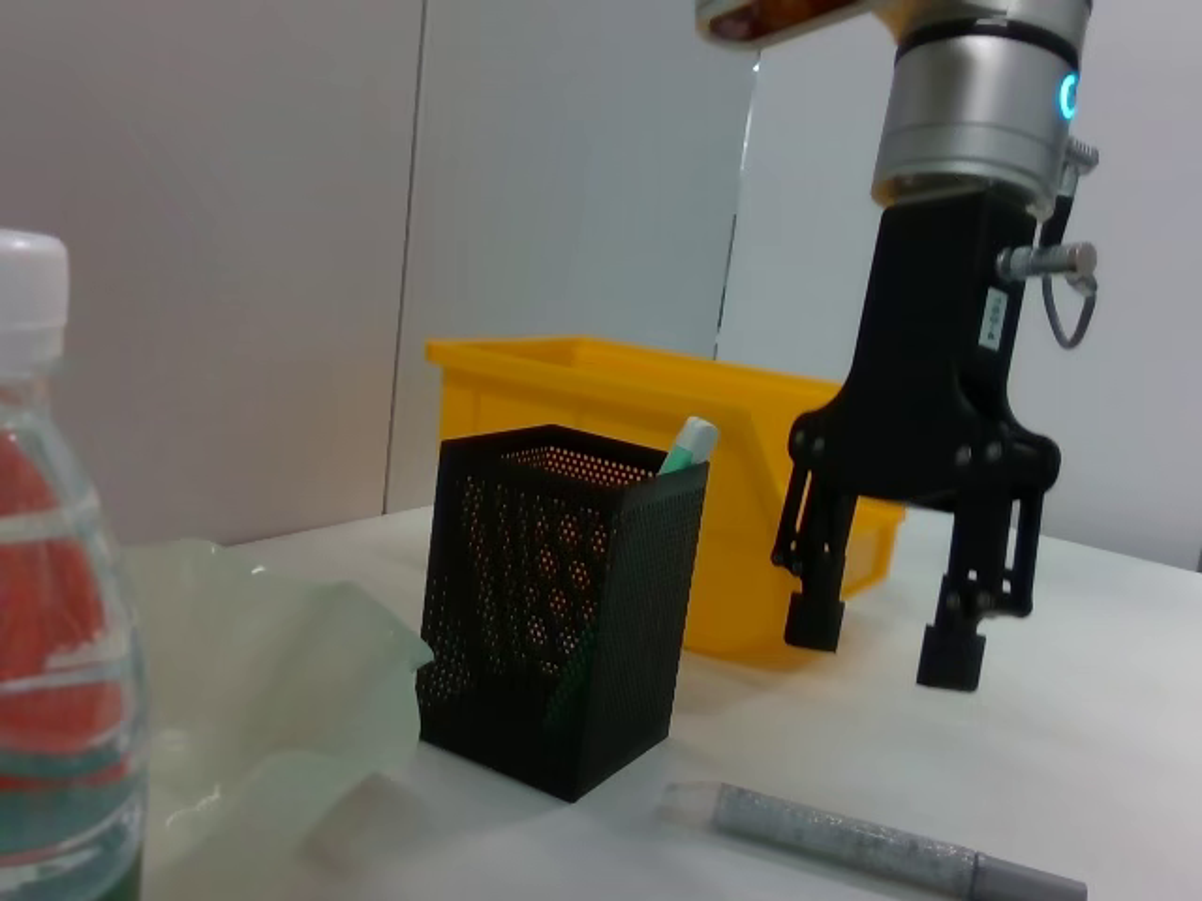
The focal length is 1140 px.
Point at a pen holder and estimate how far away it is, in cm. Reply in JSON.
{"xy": [560, 543], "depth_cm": 37.5}
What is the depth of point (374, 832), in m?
0.35
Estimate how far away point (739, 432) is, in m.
0.49
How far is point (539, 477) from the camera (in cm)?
37.5
